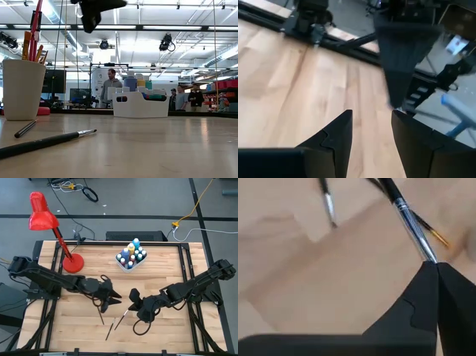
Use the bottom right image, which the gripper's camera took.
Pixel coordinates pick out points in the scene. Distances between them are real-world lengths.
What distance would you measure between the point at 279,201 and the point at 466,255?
0.907 feet

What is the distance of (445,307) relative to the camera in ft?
0.266

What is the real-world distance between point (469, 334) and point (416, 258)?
0.306 m

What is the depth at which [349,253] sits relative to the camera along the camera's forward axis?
316 mm

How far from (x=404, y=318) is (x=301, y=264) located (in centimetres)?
23.7

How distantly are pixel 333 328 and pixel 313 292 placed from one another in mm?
43

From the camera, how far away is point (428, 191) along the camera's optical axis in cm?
37.8

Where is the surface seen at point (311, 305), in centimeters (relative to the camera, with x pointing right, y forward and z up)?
(-4.3, 29.4, -3.8)

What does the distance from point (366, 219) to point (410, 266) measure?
0.084 m

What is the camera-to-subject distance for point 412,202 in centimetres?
36.3

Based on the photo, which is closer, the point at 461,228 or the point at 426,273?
the point at 426,273

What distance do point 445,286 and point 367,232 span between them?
0.253 m

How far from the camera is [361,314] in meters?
0.319

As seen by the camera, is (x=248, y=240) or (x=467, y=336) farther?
(x=248, y=240)

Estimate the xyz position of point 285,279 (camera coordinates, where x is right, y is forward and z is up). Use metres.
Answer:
(-0.066, 0.284, -0.011)

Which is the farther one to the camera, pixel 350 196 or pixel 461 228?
pixel 461 228

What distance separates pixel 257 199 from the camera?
276 millimetres

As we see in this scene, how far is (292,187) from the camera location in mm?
291

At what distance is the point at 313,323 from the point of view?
0.964 feet

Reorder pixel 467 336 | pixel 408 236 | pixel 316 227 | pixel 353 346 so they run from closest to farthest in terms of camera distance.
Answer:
pixel 353 346 → pixel 467 336 → pixel 316 227 → pixel 408 236

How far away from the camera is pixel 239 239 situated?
0.879 feet

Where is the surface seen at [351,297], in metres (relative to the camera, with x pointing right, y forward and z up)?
(-0.004, 0.315, -0.033)

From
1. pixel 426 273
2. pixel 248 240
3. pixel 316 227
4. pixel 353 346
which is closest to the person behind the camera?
pixel 353 346
